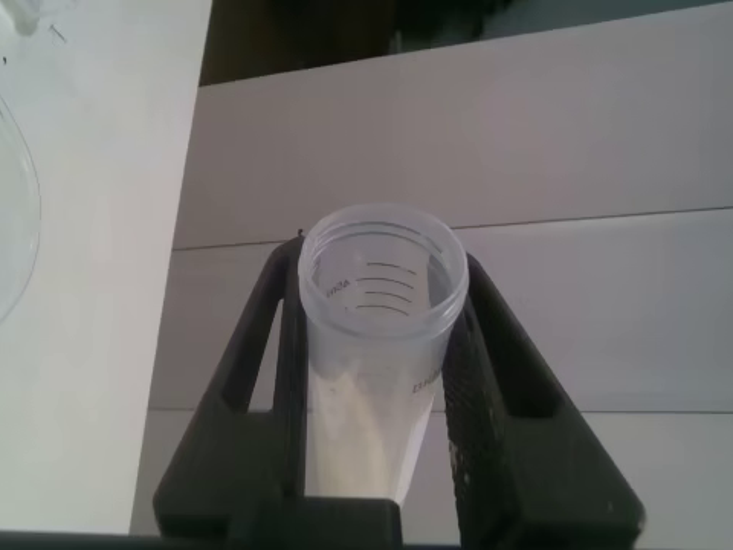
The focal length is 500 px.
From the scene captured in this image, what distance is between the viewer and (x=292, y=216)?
118.5 cm

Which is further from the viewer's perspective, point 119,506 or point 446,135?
point 446,135

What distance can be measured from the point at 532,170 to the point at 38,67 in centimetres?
99.9

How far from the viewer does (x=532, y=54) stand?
1092 mm

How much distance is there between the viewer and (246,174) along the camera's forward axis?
1202 millimetres

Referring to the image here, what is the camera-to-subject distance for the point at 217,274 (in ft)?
3.891

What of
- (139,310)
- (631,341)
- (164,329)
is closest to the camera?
(139,310)

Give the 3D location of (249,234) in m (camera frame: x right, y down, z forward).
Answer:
(-0.287, -0.099, 1.198)

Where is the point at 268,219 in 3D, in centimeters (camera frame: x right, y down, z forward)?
(-24.0, -13.5, 119.3)

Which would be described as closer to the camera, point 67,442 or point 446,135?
point 67,442

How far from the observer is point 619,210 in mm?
1063

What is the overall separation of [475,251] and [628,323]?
1.101 feet

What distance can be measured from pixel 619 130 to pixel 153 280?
102.9 cm

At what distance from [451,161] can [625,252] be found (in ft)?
1.334

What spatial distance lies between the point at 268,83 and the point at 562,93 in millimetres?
668

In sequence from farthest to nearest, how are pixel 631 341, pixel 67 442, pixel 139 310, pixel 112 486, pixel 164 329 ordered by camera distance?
pixel 164 329, pixel 631 341, pixel 139 310, pixel 112 486, pixel 67 442

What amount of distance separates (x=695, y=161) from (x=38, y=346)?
117.8cm

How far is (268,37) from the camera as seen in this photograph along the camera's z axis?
3163 millimetres

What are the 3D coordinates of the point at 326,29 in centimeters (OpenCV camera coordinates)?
(-27.4, -163.5, 330.4)

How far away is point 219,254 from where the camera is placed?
1199 mm

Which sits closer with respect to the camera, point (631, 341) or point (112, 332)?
point (112, 332)

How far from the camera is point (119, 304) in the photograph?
0.308 meters

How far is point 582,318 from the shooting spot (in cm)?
105.8
